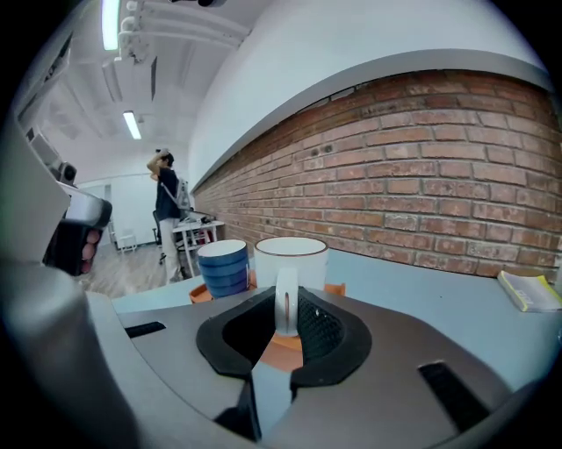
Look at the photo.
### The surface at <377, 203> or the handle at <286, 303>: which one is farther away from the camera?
The surface at <377, 203>

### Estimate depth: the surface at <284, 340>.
12.5 cm

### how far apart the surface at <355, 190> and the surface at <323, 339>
49.8 cm

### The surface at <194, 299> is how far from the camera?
18.0 cm

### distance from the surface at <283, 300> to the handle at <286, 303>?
0.4 cm

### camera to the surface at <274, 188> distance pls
78.3 cm

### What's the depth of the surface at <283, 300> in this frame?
9.1 cm

